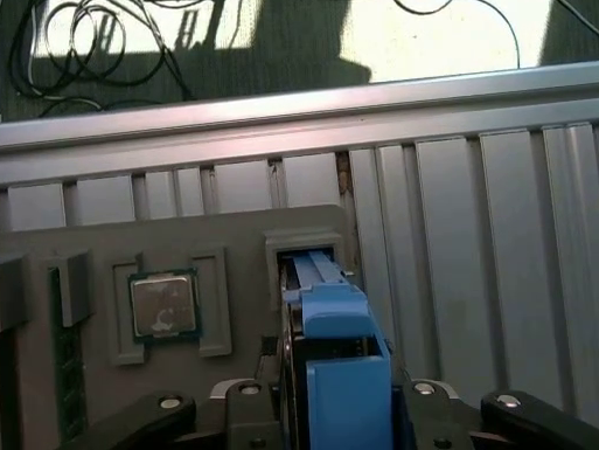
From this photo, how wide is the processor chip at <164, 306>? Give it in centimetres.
3 cm
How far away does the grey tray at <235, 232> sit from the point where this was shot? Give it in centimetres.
26 cm
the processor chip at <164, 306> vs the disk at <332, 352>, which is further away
The processor chip
